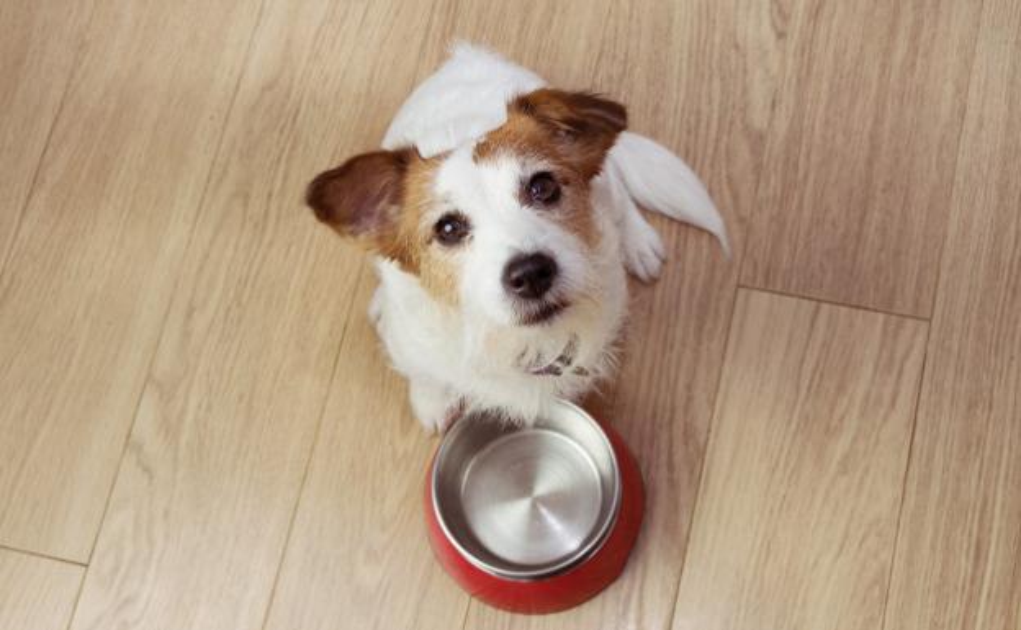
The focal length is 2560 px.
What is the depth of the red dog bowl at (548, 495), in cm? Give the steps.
Opposite edges: (423, 504), (645, 504)
Physical size ≈ 19.2 cm
Apparent size = 645 - 423 = 222 px
Distance = focal length · physical size / apparent size = 2560 · 19.2 / 222 = 221.4 cm
